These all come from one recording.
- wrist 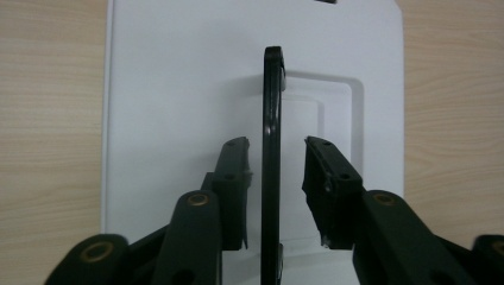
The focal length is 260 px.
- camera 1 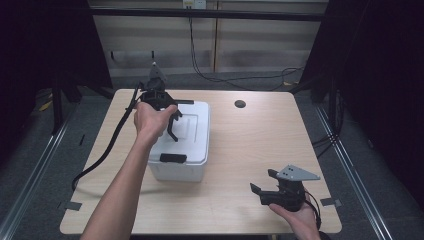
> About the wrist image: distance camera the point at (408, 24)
~35 centimeters
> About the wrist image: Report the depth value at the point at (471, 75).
~38 centimeters
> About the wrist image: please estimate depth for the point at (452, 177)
~37 centimeters
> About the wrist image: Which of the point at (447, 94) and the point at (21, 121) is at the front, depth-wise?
the point at (21, 121)
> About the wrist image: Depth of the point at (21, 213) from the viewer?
~23 centimeters
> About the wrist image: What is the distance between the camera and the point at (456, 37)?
~37 centimeters
